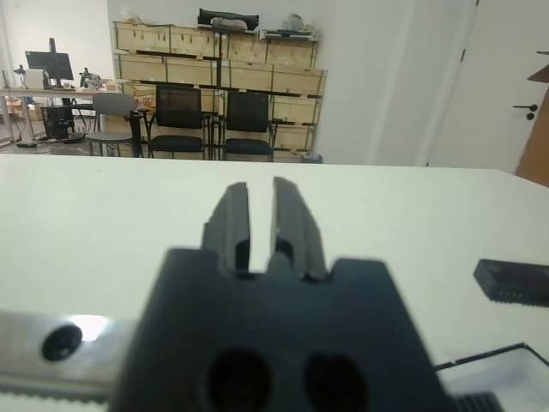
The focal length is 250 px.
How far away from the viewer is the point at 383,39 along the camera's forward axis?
2.39 meters

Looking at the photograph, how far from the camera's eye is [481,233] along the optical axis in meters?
0.39

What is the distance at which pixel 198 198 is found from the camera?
0.42m

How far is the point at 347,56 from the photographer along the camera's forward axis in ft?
8.02

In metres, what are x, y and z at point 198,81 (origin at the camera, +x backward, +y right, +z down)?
(-2.543, -0.612, -1.269)

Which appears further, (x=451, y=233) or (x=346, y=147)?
(x=346, y=147)

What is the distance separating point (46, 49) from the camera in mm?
2953

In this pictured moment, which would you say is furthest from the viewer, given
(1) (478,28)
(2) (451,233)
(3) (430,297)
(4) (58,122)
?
(4) (58,122)

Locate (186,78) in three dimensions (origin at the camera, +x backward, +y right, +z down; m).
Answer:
(-2.538, -0.731, -1.292)

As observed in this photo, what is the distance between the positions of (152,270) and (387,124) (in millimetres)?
2914

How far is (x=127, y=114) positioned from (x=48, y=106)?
6.153ft

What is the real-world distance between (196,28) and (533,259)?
2899 mm

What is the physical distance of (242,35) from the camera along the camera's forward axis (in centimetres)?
246.3

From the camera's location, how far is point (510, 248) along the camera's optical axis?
353mm

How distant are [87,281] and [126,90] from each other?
2.88 metres

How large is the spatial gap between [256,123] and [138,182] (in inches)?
79.57

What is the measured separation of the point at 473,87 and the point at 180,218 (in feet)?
9.80

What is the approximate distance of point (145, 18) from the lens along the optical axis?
238.2cm

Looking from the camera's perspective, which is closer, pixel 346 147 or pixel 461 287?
pixel 461 287

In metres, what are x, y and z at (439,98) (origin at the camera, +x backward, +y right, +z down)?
(-2.519, 1.804, -1.093)

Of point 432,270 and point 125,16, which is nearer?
point 432,270

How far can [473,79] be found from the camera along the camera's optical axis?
7.354 ft

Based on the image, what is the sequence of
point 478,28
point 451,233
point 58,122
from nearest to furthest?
1. point 451,233
2. point 478,28
3. point 58,122
